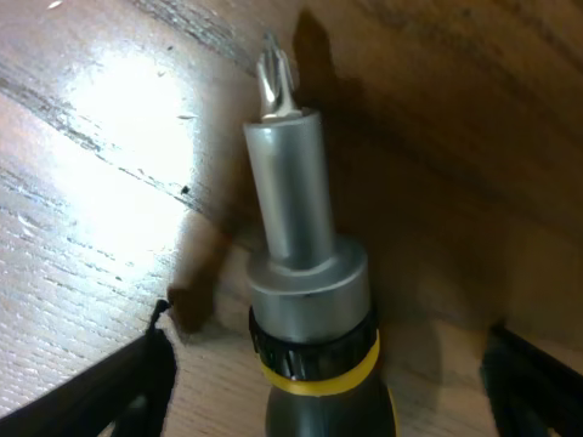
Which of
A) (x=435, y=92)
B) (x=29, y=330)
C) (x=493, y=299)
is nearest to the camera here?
(x=435, y=92)

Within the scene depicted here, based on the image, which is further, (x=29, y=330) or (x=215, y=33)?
(x=29, y=330)

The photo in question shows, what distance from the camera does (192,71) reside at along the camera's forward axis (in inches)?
2.68

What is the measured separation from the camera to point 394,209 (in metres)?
0.08

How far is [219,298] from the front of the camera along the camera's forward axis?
9.5cm

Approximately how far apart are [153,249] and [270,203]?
0.04 metres

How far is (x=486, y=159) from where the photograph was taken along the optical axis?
0.07 m

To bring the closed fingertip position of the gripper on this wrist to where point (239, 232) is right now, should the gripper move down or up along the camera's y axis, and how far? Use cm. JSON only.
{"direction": "up", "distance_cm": 3.1}

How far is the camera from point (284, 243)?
0.214 feet

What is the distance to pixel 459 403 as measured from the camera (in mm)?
104

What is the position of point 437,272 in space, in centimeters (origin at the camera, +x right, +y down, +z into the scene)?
(3.2, 1.2, 8.2)

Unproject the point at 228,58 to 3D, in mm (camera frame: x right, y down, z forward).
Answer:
(-10, -26, 66)

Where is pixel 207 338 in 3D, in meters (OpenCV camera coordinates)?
(-0.021, 0.031, 0.103)

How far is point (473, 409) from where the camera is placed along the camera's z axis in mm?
105

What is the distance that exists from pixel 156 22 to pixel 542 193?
74mm

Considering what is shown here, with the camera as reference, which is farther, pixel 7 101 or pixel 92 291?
pixel 92 291

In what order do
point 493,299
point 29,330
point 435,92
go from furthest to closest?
1. point 29,330
2. point 493,299
3. point 435,92

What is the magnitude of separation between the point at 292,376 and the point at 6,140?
7.1 centimetres

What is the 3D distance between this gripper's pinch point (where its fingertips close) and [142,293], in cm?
4.7

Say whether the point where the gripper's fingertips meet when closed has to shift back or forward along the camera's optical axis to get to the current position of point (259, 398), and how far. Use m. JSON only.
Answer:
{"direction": "forward", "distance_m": 0.019}

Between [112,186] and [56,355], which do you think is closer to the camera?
[112,186]

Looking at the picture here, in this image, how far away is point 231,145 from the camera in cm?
7.4

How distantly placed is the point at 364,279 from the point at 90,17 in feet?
0.21

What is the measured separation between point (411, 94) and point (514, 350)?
2.20 inches

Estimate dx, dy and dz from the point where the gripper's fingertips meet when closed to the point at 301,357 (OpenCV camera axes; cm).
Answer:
(-0.6, -1.1, -2.7)

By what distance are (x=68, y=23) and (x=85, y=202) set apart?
0.04 metres

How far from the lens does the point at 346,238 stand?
7.6 cm
